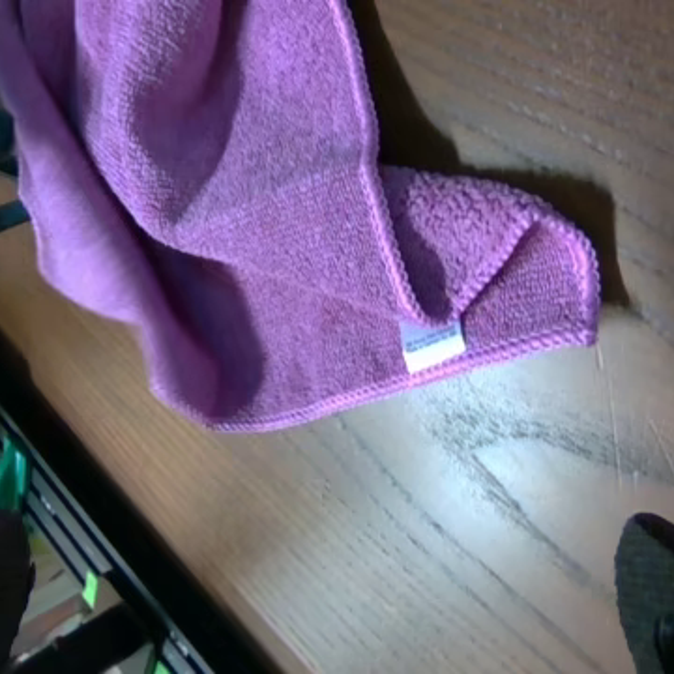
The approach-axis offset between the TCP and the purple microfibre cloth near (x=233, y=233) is 11 centimeters.
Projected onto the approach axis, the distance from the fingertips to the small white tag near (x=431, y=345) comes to 8 centimeters.
